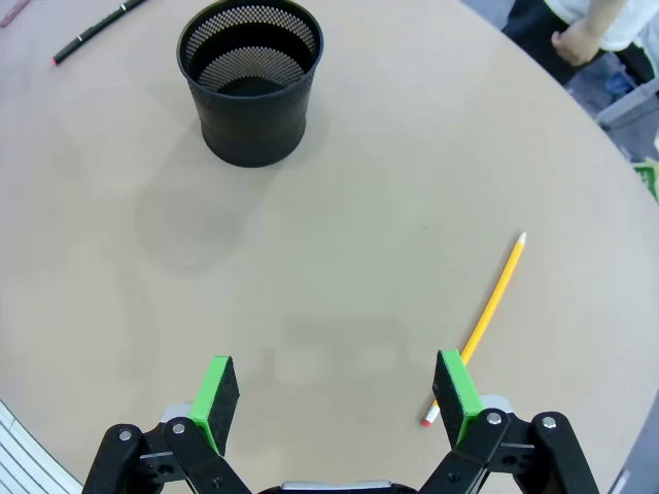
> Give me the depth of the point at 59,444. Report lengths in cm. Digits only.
21.6
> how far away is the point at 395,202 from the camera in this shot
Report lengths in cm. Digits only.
28.6
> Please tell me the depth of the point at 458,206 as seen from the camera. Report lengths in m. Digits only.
0.295
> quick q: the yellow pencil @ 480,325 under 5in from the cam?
Nope.
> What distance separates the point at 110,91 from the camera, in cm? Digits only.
26.2
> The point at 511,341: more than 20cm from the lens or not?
Yep.
